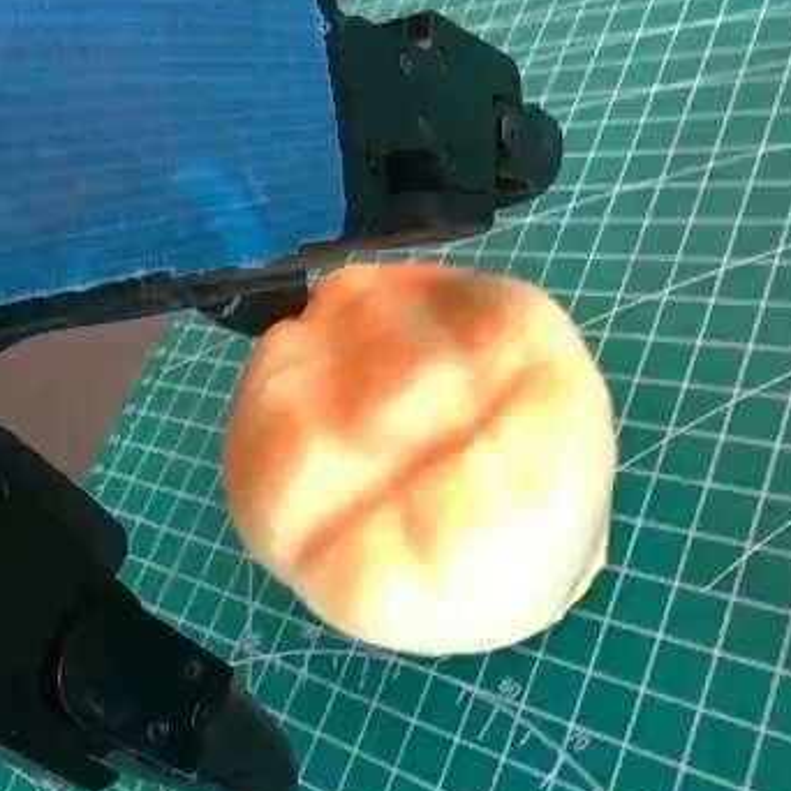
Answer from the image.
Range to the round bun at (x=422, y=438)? 0.148 m
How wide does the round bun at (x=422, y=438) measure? 0.068 m
